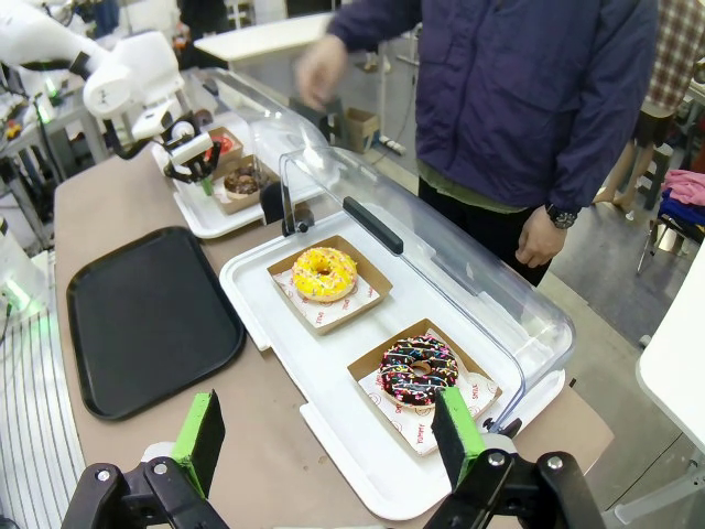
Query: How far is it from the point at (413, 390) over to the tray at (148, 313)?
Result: 17.0 inches or so.
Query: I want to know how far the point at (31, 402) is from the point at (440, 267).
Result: Around 29.6 inches, point to point.
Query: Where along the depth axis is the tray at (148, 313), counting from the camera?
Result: The tray at (148, 313) sits about 23.5 inches away.
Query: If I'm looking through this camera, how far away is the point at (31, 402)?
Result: The depth is 22.1 inches.
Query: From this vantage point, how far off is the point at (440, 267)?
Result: 18.3 inches or so.
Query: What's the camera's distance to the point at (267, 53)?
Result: About 58.4 inches from the camera.
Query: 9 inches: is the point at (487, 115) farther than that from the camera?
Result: Yes
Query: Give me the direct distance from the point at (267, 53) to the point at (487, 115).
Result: Best guess: 51.2 inches.
